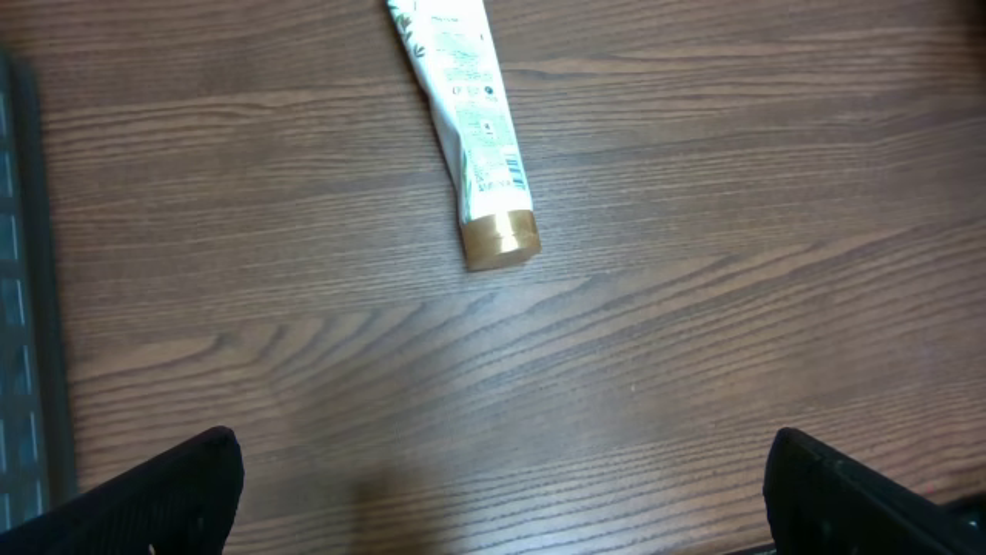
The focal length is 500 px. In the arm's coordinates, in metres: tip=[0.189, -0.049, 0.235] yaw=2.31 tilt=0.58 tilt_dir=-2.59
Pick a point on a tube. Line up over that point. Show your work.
Tube: at (442, 25)
Going straight down, the gripper lands at: (449, 370)
Gap right in the picture ≈ -0.011 m
Gap up in the picture ≈ 0.227 m
Picture right, in the arm's axes = (cos(yaw), sin(yaw)) = (cos(2.31), sin(2.31)) = (-0.674, 0.739)
Picture up, in the arm's axes = (-sin(yaw), cos(yaw)) = (-0.739, -0.674)
Move = gap right × picture right + gap up × picture up = -0.011 × (-0.674, 0.739) + 0.227 × (-0.739, -0.674) = (-0.160, -0.161) m
Goal = tip + move = (0.189, -0.049) + (-0.160, -0.161) = (0.029, -0.210) m
Length of the move = √((-0.160)² + (-0.161)²) = 0.227 m
Lined up before moving (within 0.02 m)? 0.227 ≥ 0.02, so no
